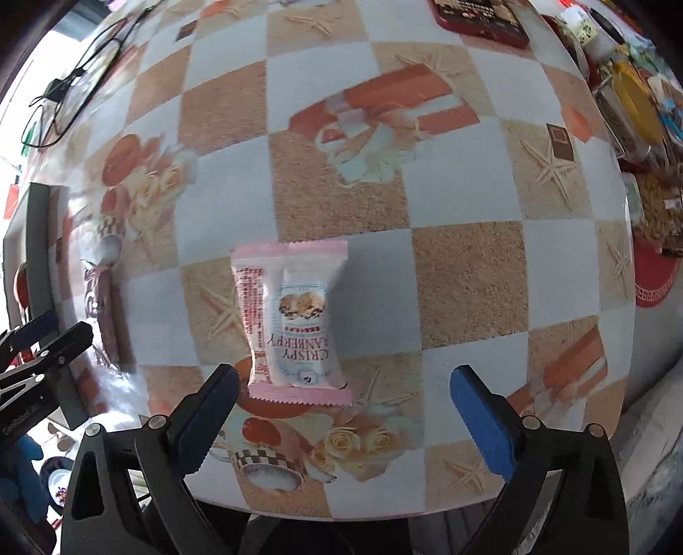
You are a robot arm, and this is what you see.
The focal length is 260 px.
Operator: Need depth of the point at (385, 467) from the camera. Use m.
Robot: 0.144
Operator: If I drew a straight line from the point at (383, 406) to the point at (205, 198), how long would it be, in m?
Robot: 0.155
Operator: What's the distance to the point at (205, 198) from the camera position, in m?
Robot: 0.127
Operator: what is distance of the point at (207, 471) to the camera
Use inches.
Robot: 6.0
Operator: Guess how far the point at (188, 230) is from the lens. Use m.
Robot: 0.130
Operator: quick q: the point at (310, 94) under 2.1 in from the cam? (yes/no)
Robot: no
